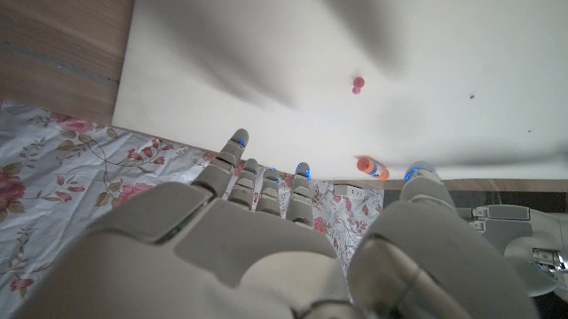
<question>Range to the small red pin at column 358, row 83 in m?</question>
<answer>0.16 metres</answer>
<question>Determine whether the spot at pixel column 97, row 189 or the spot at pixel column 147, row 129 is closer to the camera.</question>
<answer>The spot at pixel column 147, row 129</answer>
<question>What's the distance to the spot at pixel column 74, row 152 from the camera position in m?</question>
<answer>0.41 metres</answer>
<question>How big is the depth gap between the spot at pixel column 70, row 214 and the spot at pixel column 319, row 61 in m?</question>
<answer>0.24 metres</answer>
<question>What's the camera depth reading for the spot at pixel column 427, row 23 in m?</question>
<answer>0.11 metres</answer>
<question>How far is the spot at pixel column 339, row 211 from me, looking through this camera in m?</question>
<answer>0.89 metres</answer>
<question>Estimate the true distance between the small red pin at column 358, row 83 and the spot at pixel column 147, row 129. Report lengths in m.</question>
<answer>0.36 metres</answer>
